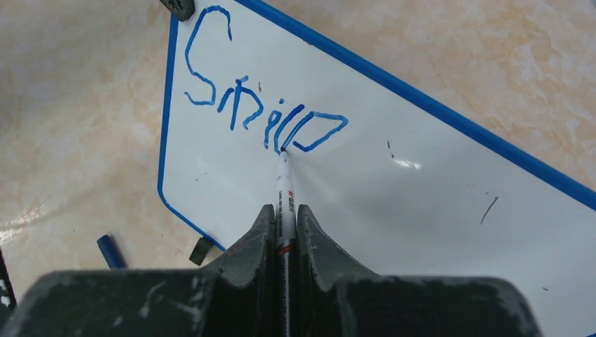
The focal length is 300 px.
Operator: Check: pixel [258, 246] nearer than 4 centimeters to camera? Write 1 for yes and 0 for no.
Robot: 0
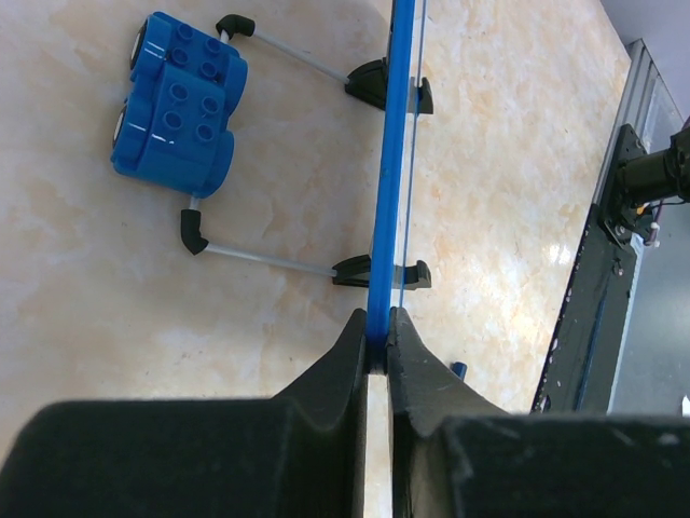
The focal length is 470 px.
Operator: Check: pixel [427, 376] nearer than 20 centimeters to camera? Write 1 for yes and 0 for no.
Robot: 1
